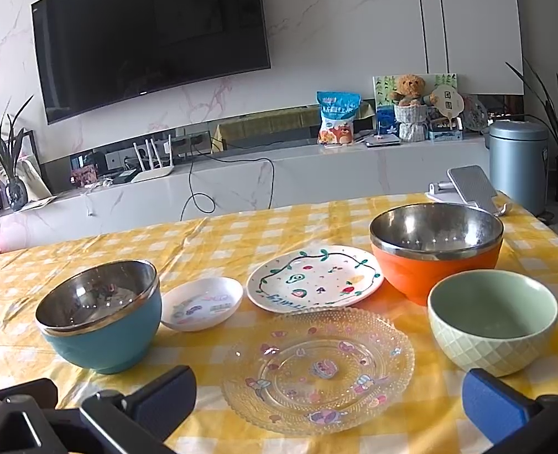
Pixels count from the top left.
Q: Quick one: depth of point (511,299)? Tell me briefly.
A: Around 29.0cm.
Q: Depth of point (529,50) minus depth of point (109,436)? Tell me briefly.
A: Something like 154.5cm.
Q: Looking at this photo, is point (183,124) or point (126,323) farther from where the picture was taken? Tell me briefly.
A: Point (183,124) is the farther one.
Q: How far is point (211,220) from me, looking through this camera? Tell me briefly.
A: Maybe 72.3cm.
